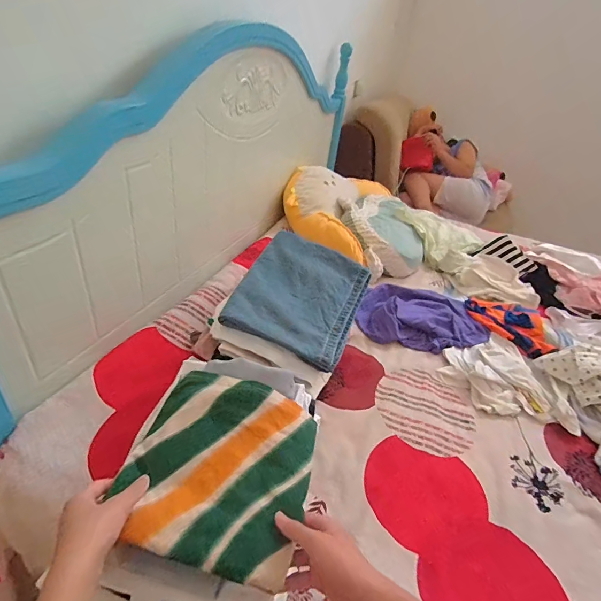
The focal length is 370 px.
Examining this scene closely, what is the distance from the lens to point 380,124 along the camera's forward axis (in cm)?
208.1

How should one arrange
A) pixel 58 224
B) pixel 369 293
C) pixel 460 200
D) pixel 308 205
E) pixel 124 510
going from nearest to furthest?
pixel 124 510 → pixel 58 224 → pixel 369 293 → pixel 308 205 → pixel 460 200

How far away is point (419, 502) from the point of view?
2.210 feet

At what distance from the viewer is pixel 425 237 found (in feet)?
4.748

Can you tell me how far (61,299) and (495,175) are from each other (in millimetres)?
2619

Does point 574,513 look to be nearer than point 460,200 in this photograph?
Yes

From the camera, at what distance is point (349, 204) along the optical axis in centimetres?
140.3

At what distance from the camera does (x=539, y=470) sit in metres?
0.752

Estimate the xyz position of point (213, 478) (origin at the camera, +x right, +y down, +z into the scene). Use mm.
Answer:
(-115, 235, 495)

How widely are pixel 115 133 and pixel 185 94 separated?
0.605 feet

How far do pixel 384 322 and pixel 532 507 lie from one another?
51.2 cm

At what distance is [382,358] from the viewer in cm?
96.4

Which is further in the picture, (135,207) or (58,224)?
(135,207)

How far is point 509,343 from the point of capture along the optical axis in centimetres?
104.4

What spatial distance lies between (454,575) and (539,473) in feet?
0.975

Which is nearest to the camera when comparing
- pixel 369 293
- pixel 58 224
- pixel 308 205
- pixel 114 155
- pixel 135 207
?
pixel 58 224

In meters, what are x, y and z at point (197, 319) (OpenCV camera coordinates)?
(-0.252, 0.046, 0.915)

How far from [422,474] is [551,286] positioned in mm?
977

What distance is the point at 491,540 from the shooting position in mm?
634

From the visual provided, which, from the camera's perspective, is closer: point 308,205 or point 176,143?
point 176,143

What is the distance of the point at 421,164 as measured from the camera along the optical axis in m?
2.429

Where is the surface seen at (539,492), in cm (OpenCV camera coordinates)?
(45.5, 36.6, 71.2)

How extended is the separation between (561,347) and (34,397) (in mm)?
1236
